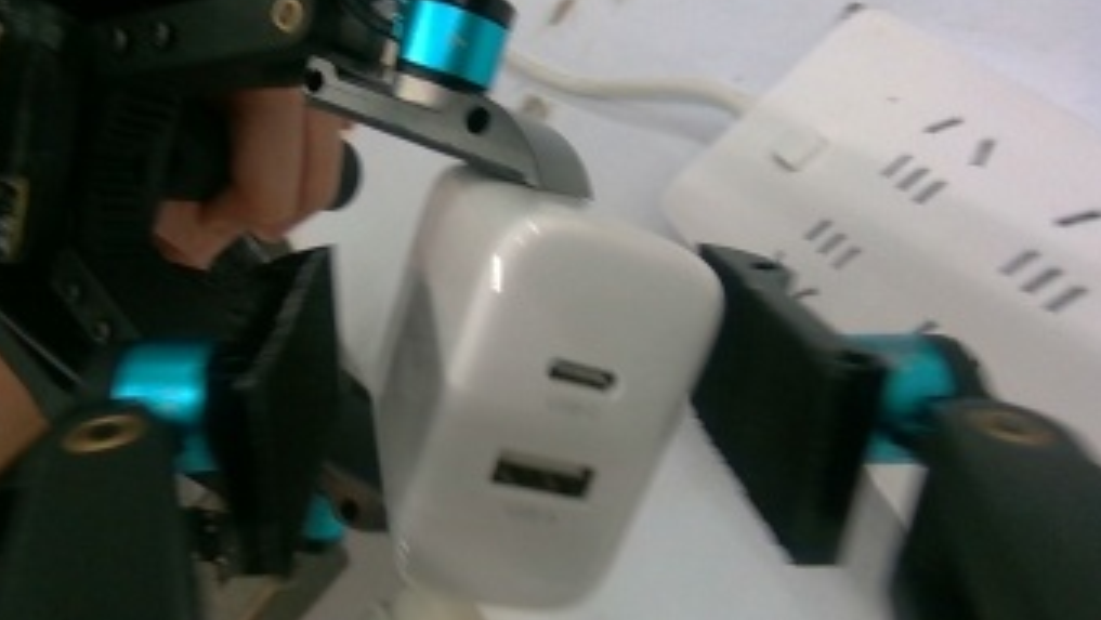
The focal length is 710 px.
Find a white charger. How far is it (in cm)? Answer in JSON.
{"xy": [560, 310], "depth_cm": 7.5}
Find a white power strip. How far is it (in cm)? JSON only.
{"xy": [943, 202], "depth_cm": 17.7}
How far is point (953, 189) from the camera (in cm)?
17.6
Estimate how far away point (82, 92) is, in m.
0.136
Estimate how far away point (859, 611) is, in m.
0.185
